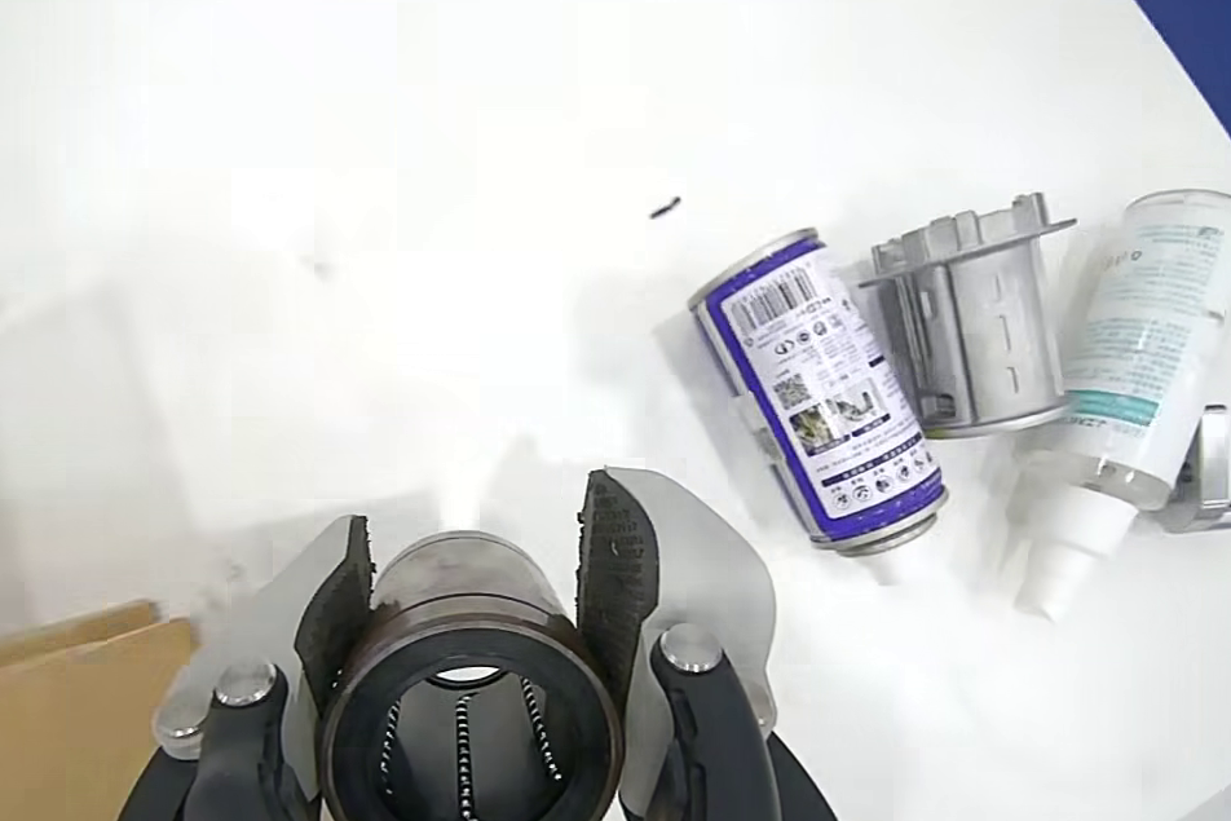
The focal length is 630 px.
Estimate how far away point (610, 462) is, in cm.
23.5
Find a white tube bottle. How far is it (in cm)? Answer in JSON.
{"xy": [1139, 339], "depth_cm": 17.2}
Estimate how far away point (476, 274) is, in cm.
23.8
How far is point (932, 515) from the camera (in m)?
0.183
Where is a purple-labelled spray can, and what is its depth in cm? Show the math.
Position in the image: (819, 393)
Edges: (745, 259), (901, 544)
Span in the image = √((901 - 745)² + (544 - 259)²) = 325 px
Physical span ≈ 9.7 cm
Distance = focal length · physical span / span in the image = 630 · 9.7 / 325 = 18.8 cm
